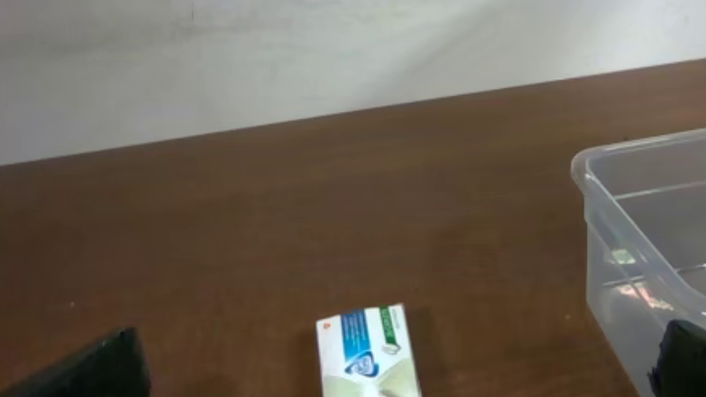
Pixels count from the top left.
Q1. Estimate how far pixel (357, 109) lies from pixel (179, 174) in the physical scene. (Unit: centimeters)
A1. 20.5 cm

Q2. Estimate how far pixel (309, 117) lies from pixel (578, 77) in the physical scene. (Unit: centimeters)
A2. 32.3 cm

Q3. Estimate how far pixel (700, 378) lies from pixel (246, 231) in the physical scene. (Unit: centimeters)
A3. 39.0 cm

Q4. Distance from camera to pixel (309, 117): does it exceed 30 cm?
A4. yes

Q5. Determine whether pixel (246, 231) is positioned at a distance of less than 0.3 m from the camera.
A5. no

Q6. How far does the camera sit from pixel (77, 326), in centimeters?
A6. 38.3 cm

